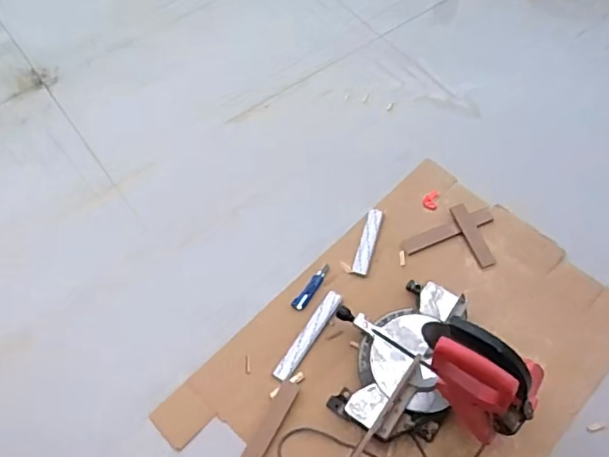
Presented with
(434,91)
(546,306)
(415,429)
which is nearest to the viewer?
(415,429)

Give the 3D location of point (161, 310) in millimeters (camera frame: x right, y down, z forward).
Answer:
(-423, 241, 1578)

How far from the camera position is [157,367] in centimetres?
150.2

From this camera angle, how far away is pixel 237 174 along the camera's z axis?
1.738 m

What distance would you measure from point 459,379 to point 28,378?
116.3cm

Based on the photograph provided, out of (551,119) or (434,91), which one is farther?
(551,119)

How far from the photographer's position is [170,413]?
4.511ft

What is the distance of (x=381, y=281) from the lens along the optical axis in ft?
5.070

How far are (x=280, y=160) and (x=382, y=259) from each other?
0.477 metres

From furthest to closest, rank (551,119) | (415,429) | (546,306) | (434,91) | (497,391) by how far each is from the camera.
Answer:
(551,119) → (434,91) → (546,306) → (415,429) → (497,391)

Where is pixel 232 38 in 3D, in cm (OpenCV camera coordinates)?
(-27.0, -71.1, 200.8)

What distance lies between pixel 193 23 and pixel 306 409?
4.795 feet

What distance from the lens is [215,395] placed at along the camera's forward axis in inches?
54.94

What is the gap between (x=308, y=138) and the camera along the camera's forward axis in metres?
1.771

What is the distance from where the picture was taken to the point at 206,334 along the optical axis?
153.1cm

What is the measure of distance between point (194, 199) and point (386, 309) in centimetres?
69.1

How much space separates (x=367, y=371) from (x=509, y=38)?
1469 millimetres

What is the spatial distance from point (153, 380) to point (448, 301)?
0.836 metres

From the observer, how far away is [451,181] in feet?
5.361

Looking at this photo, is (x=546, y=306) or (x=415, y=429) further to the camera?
(x=546, y=306)

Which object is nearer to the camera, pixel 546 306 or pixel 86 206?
pixel 546 306

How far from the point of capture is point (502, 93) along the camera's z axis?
7.005 ft

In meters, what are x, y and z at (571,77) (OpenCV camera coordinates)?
(0.986, -0.557, 1.975)
